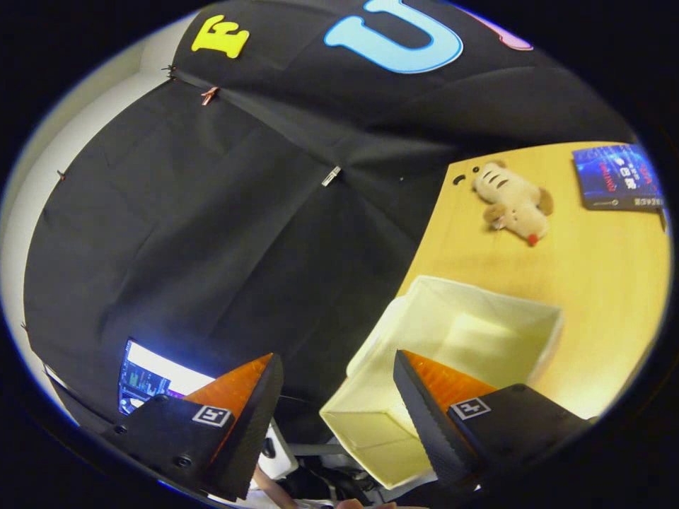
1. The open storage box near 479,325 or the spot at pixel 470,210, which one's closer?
the open storage box near 479,325
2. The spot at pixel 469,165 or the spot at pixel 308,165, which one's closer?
the spot at pixel 469,165
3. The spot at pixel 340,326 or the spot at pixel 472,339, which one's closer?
the spot at pixel 472,339
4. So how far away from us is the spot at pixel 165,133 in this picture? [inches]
25.4 inches
